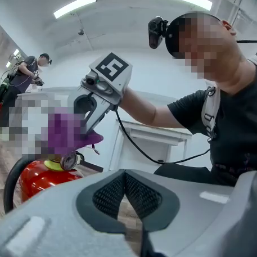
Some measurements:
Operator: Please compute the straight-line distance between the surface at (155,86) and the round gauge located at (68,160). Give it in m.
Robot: Approximately 1.621 m.
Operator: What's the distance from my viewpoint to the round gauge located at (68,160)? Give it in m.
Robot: I'd say 0.132 m.
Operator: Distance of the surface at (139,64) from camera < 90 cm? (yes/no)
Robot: No
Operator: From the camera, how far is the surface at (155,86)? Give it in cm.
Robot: It's about 140.7 cm away.
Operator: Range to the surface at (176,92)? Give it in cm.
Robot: Maybe 135.3 cm.
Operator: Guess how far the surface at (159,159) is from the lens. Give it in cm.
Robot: Around 117.9 cm.
